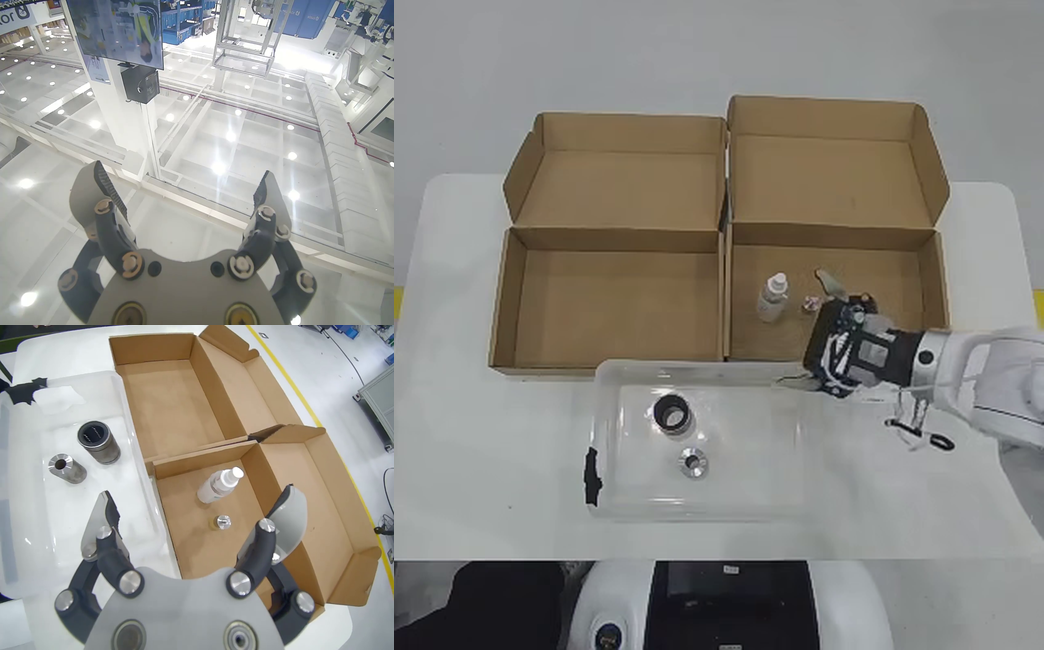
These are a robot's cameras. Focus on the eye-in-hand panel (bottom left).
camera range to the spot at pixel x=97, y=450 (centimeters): 24
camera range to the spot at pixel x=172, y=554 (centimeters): 26
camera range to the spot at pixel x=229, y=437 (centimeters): 34
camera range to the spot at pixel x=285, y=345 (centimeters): 169
